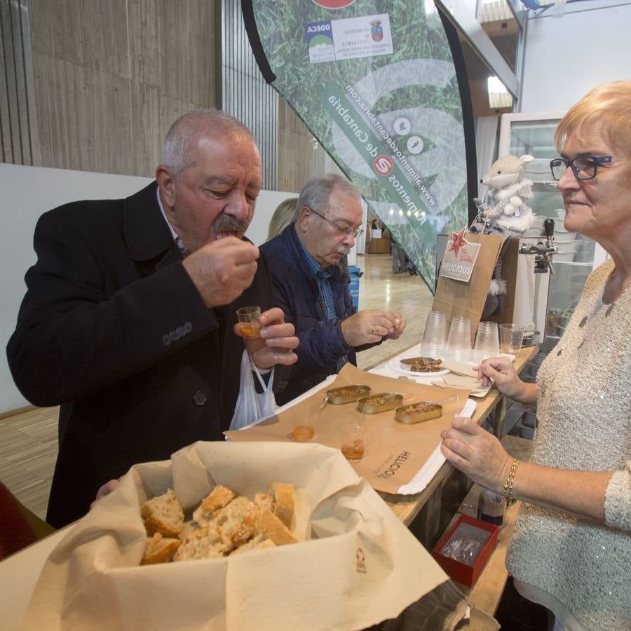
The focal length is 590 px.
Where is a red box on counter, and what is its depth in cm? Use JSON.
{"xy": [466, 548], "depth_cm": 143.4}
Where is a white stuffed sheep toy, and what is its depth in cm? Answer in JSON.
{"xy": [509, 195], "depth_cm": 223.4}
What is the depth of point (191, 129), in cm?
114.3
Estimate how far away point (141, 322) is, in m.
0.976
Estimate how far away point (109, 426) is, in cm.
112.2
